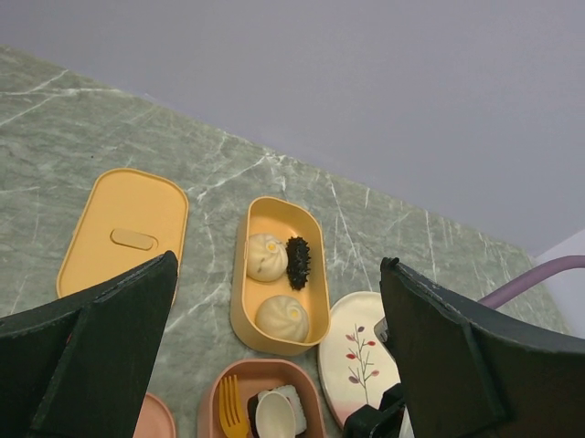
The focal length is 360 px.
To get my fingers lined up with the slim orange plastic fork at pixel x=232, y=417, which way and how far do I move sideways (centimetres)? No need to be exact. 4 centimetres left.
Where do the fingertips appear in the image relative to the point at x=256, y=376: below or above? Above.
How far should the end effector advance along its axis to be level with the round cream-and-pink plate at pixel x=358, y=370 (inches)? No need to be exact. Roughly 2 inches.
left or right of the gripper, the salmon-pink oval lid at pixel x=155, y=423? Left.
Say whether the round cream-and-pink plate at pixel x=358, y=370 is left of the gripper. Nope.
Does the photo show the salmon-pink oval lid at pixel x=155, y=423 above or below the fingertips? Below.
